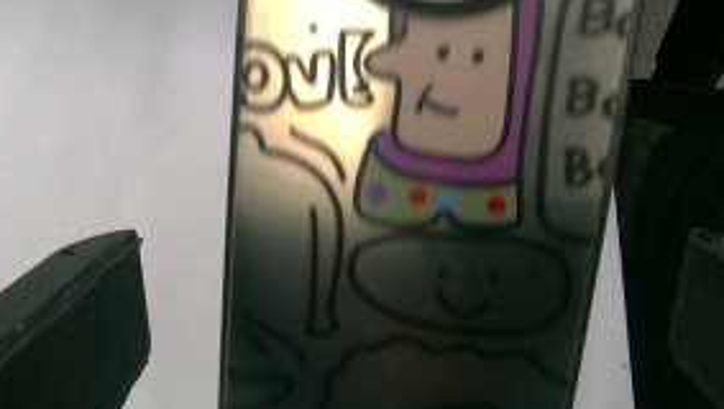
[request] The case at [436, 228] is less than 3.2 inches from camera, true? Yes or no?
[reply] No.
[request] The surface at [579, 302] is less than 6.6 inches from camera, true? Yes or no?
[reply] Yes.
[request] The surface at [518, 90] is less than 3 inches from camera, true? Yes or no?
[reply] No.
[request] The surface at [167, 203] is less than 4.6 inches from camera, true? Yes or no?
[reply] No.
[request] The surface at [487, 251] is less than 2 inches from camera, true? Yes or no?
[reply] No.
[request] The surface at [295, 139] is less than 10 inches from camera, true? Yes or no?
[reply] Yes.
